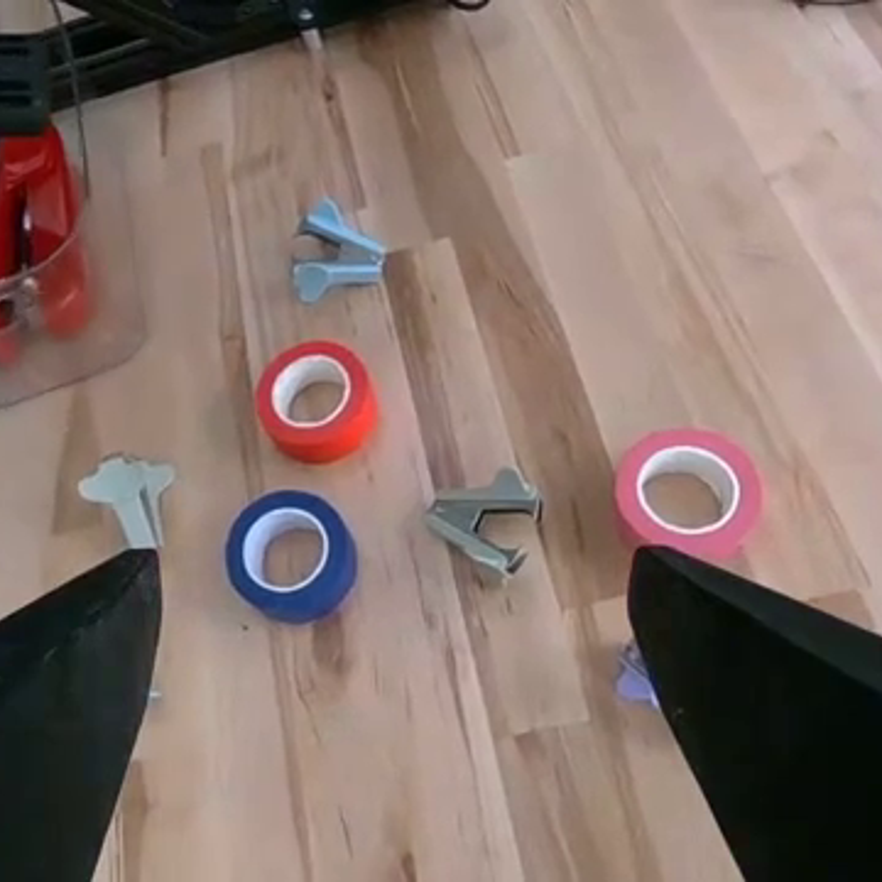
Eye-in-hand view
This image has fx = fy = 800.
Looking down the gripper's axis, the fingertips are behind the red-orange tape roll seen at x=327, y=439 by 0.290m.
In this image, the red-orange tape roll seen at x=327, y=439 sits on the gripper's left.
